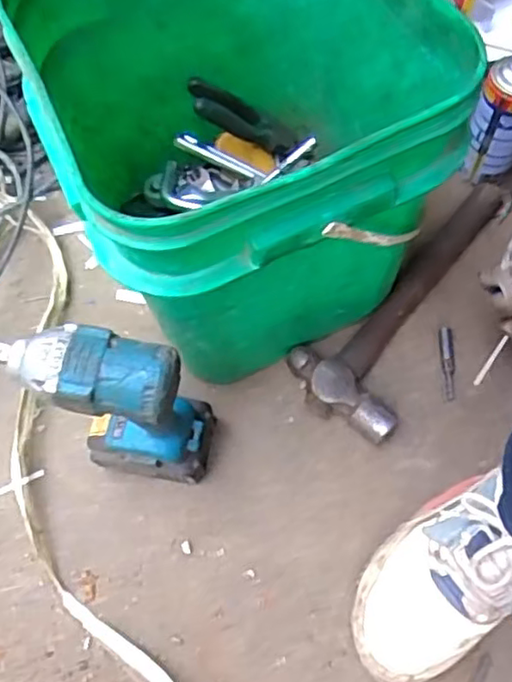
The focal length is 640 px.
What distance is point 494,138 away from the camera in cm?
70.0

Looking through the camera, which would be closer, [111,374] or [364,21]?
[111,374]

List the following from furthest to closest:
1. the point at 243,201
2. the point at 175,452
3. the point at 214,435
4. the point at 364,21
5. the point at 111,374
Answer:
the point at 214,435 > the point at 175,452 > the point at 364,21 > the point at 111,374 > the point at 243,201

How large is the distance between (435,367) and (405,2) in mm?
388

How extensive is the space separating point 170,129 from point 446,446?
1.545ft

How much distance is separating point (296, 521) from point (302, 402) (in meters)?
0.12

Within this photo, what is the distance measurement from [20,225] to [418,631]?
2.002ft

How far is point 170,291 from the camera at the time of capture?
482mm

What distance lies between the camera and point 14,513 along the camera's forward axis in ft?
2.23

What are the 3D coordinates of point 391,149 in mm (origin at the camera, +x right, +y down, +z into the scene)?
(94, -133, 436)

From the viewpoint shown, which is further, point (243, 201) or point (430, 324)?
point (430, 324)

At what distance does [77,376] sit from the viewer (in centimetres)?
47.4

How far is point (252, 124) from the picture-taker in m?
0.74

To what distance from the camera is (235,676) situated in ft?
2.03

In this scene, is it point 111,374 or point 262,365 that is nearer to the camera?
point 111,374

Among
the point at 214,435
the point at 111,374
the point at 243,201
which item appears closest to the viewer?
the point at 243,201

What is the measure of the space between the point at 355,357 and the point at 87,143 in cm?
37.0

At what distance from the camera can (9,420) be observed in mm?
722

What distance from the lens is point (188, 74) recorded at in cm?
68.3

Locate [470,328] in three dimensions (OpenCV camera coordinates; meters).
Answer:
(0.240, -0.014, 0.720)

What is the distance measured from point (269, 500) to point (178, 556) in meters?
0.11

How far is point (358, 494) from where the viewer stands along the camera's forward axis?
681 mm

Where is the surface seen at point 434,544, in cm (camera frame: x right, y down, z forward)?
(16.0, 18.1, 58.8)
